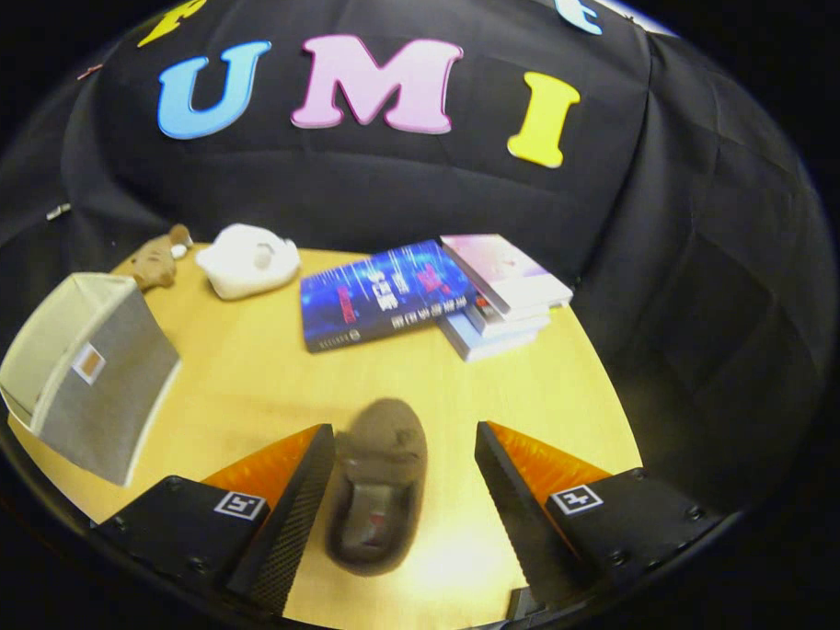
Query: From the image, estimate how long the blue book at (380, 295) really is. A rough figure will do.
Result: 268 mm
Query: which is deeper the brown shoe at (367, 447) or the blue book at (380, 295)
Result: The blue book
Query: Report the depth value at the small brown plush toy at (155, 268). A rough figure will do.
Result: 482 mm
